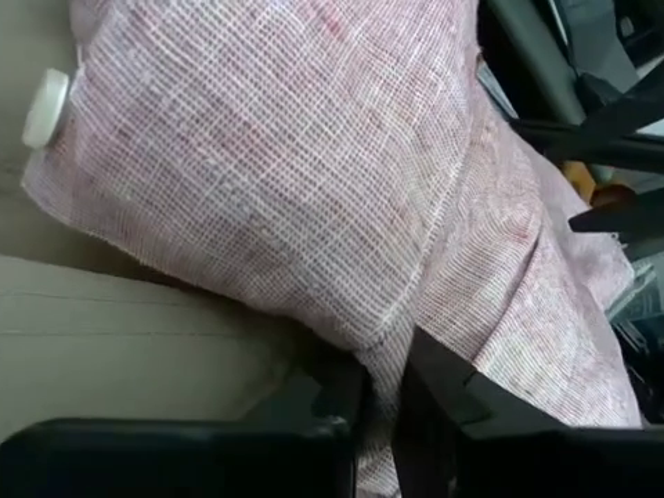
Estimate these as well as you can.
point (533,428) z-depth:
56 mm.
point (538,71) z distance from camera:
531 mm.
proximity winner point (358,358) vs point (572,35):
Point (358,358).
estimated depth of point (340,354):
81 mm.
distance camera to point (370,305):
85 mm.
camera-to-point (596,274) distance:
204 mm.
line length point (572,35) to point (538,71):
117 mm.
